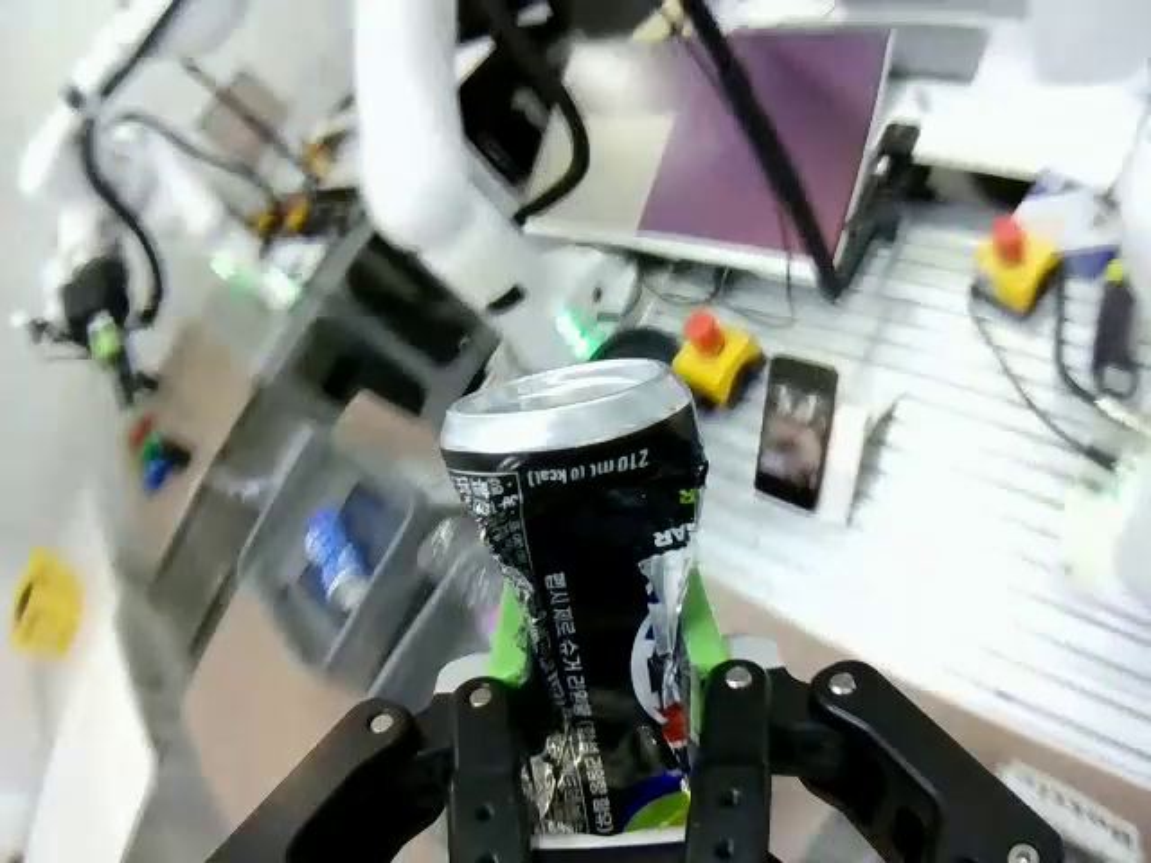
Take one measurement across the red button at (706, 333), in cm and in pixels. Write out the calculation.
Physical size ≈ 4.8 cm
Opposite edges: (689, 317), (720, 347)
Apparent size = √((720 − 689)² + (347 − 317)²) = 43 px
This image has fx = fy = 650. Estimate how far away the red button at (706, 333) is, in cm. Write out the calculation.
Distance from the camera = focal length × physical size / apparent size = 650 × 4.8 / 43 = 72.6 cm
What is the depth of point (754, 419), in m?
0.711
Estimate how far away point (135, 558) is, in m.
2.493
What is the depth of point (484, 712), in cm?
10.9
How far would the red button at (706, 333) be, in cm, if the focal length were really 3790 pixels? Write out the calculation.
Distance from the camera = focal length × physical size / apparent size = 3790 × 4.8 / 43 = 423.1 cm
